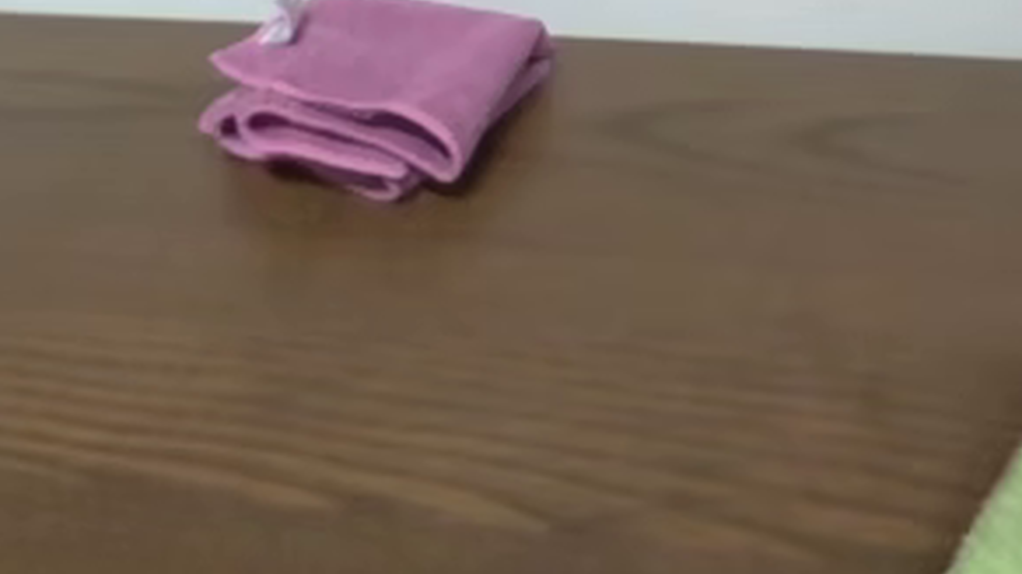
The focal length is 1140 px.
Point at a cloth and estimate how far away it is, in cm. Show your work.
Pixel: (369, 103)
Opposite edges: (217, 68), (500, 116)
Apparent size = sqrt((500 - 217)^2 + (116 - 68)^2) = 287 px
Real size: about 11.9 cm
Depth = focal length * real size / apparent size = 1140 * 11.9 / 287 = 47.3 cm
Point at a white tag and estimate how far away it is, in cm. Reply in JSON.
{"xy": [281, 29], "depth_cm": 50.0}
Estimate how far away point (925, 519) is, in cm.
32.2
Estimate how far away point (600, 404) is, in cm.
36.6
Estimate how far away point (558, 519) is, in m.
0.326
